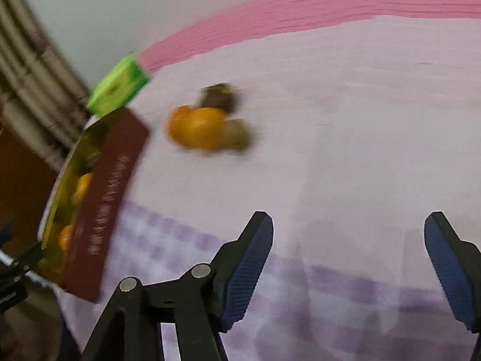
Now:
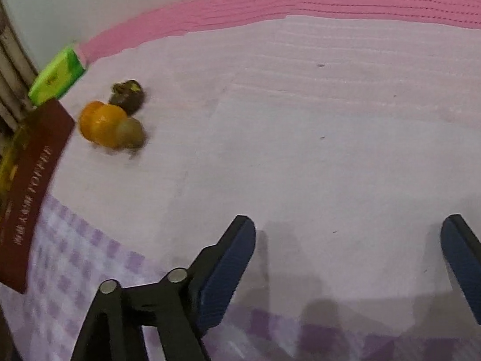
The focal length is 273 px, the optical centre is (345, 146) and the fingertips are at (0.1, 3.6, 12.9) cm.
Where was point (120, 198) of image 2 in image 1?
[231, 199]
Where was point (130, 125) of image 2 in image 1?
[236, 126]
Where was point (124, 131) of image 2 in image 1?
[230, 132]
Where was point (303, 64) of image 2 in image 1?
[405, 62]
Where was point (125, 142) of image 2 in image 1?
[230, 143]
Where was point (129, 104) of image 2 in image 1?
[225, 106]
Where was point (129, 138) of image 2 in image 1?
[235, 139]
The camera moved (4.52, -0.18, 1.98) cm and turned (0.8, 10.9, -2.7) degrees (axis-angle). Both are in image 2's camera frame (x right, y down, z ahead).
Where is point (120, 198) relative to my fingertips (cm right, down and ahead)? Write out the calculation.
Match in image 1: (231, 199)
Lens distortion: too large to triangulate
Depth ~ 14.5 cm
Right of the camera ~ -16.4 cm
Down from the camera ~ 3.8 cm
From the fingertips = (right, down, depth) - fingertips = (-16.4, 3.8, 14.5) - (0.1, 3.6, 12.9) = (-16.5, 0.2, 1.6) cm
Would the fingertips close on that exact spot? no
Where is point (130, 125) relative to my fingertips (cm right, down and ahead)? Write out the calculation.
Match in image 1: (236, 126)
Lens distortion: too large to triangulate
Depth ~ 16.1 cm
Right of the camera ~ -16.6 cm
Down from the camera ~ -1.6 cm
From the fingertips = (right, down, depth) - fingertips = (-16.6, -1.6, 16.1) - (0.1, 3.6, 12.9) = (-16.7, -5.2, 3.2) cm
Would the fingertips close on that exact spot? no
